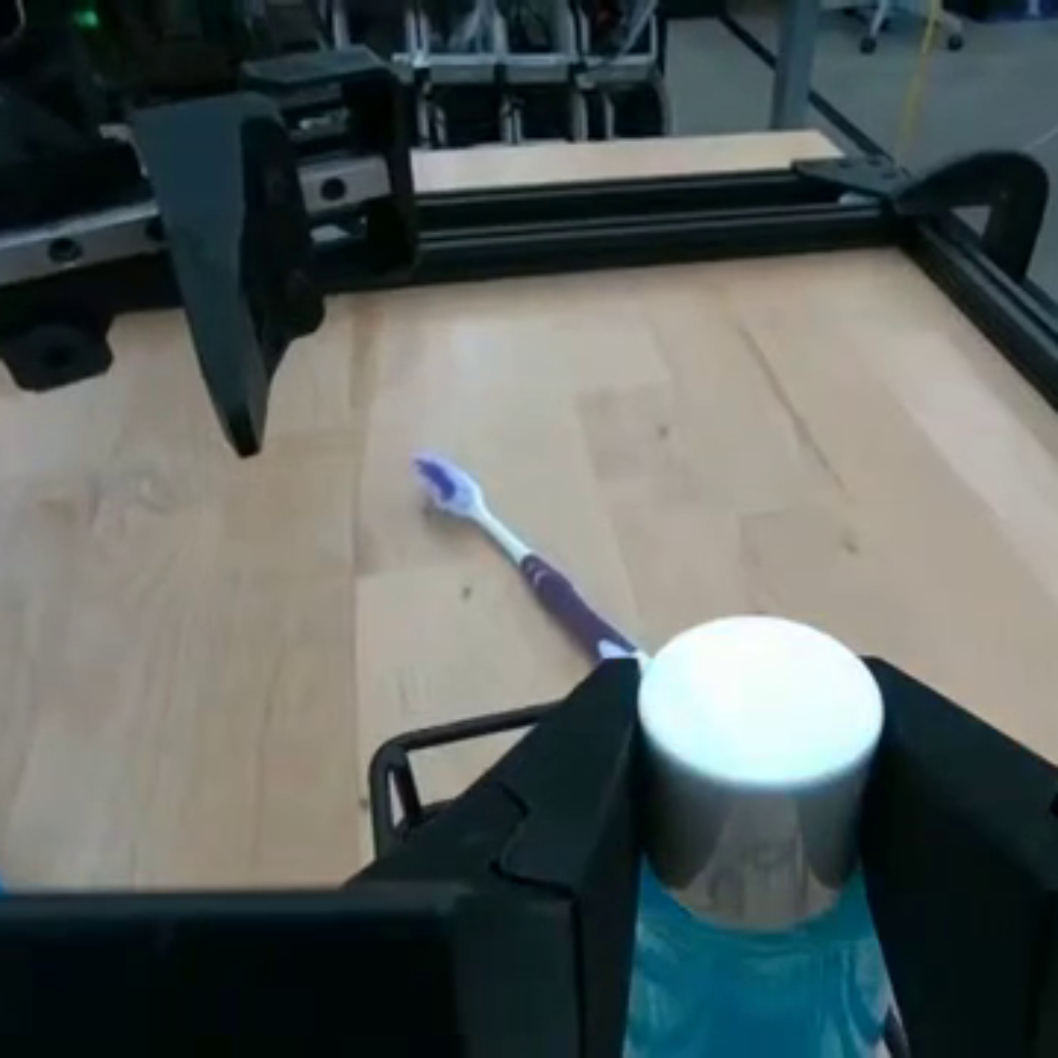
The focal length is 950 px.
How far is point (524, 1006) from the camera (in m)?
0.044
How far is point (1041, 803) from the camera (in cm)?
6.9
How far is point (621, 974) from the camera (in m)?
0.076
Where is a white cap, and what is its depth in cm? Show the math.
Position in the image: (756, 695)
Edge pixels: (759, 618), (759, 927)
Span in the image = 927 - 618 = 309 px
Real span ≈ 2.8 cm
Distance from the camera = focal length * real span / span in the image = 950 * 2.8 / 309 = 8.6 cm
